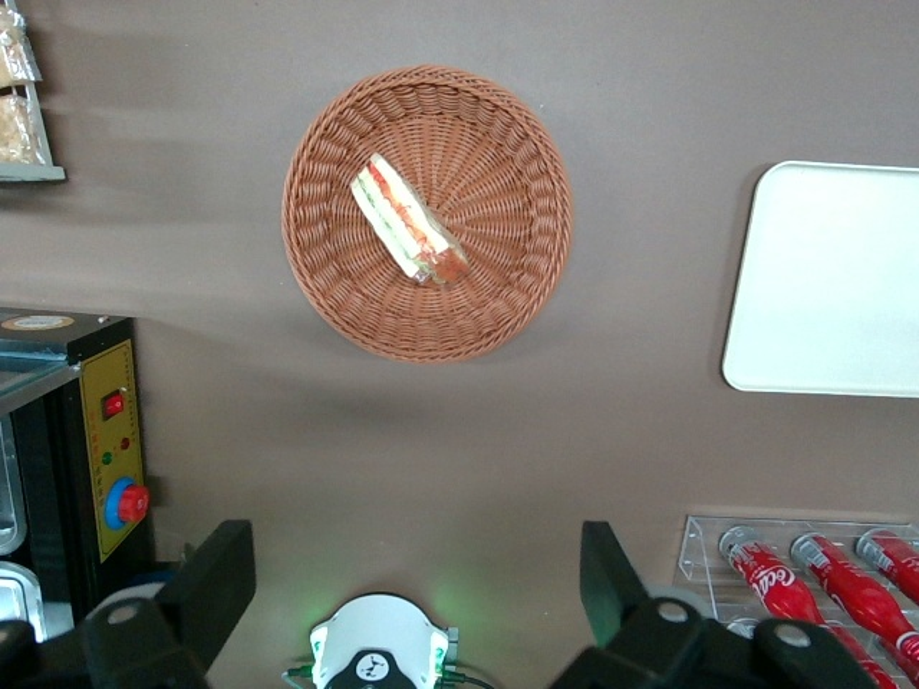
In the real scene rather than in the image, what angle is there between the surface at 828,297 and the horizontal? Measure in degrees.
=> 0 deg
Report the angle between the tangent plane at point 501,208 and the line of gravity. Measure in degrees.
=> 86 deg
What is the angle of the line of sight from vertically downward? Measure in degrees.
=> 15 deg
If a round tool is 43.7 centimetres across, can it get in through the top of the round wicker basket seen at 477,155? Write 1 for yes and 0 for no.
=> 0
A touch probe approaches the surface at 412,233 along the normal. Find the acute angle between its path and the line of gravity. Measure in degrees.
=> 42 deg
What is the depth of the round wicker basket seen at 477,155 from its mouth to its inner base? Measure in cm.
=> 4.7 centimetres
